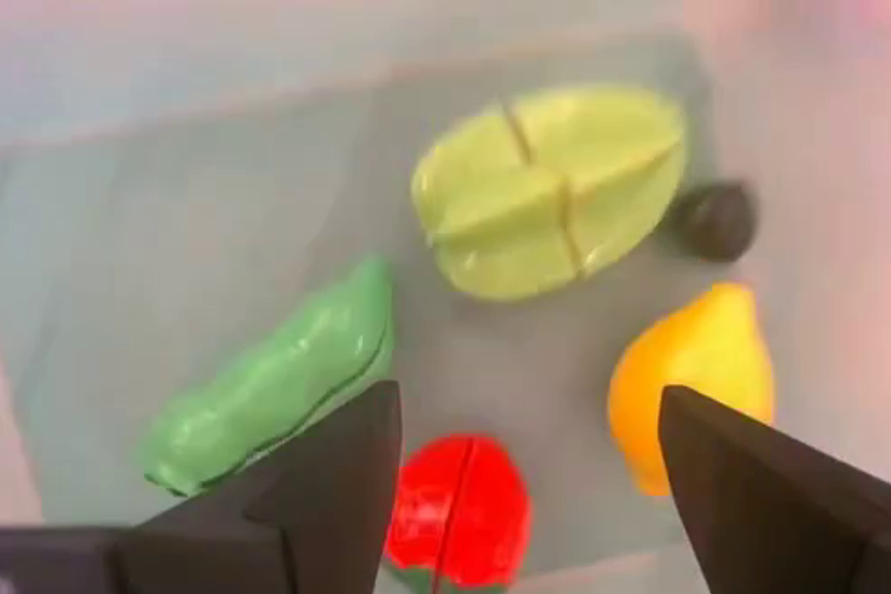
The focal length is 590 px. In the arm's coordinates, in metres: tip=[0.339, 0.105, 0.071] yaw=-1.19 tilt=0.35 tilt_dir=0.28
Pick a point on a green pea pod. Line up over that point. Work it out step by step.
Green pea pod: at (319, 361)
Spot straight below the gripper: (502, 380)
Offset right in the picture: about -0.050 m
Offset up in the picture: about 0.007 m
Picture right, in the arm's axes = (cos(yaw), sin(yaw)) = (cos(-1.19), sin(-1.19)) = (0.372, -0.928)
Picture up, in the arm's axes = (-sin(yaw), cos(yaw)) = (0.928, 0.372)
Move = offset right * picture right + offset up * picture up = -0.050 * (0.372, -0.928) + 0.007 * (0.928, 0.372) = (-0.012, 0.049) m
New position = tip + move = (0.339, 0.105) + (-0.012, 0.049) = (0.327, 0.154) m
Distance to move = sqrt((-0.012)^2 + 0.049^2) = 0.050 m
Lined up to begin with (within 0.02 m)? 0.050 >= 0.02, so no
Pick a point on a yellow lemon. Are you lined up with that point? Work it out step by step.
Yellow lemon: at (700, 348)
Spot straight below the gripper: (502, 380)
Offset right in the picture: about 0.044 m
Offset up in the picture: about 0.011 m
Picture right, in the arm's axes = (cos(yaw), sin(yaw)) = (cos(-1.19), sin(-1.19)) = (0.372, -0.928)
Picture up, in the arm's axes = (-sin(yaw), cos(yaw)) = (0.928, 0.372)
Move = offset right * picture right + offset up * picture up = 0.044 * (0.372, -0.928) + 0.011 * (0.928, 0.372) = (0.027, -0.037) m
New position = tip + move = (0.339, 0.105) + (0.027, -0.037) = (0.366, 0.068) m
Distance to move = sqrt(0.027^2 + (-0.037)^2) = 0.046 m
Lined up (within 0.02 m)? 0.046 >= 0.02, so no
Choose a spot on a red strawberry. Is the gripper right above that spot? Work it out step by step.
Red strawberry: at (461, 522)
Spot straight below the gripper: (502, 380)
Offset right in the picture: about -0.012 m
Offset up in the picture: about -0.034 m
Picture right, in the arm's axes = (cos(yaw), sin(yaw)) = (cos(-1.19), sin(-1.19)) = (0.372, -0.928)
Picture up, in the arm's axes = (-sin(yaw), cos(yaw)) = (0.928, 0.372)
Move = offset right * picture right + offset up * picture up = -0.012 * (0.372, -0.928) + (-0.034) * (0.928, 0.372) = (-0.036, -0.002) m
New position = tip + move = (0.339, 0.105) + (-0.036, -0.002) = (0.303, 0.103) m
Distance to move = sqrt((-0.036)^2 + (-0.002)^2) = 0.036 m
Lined up (within 0.02 m)? 0.036 >= 0.02, so no
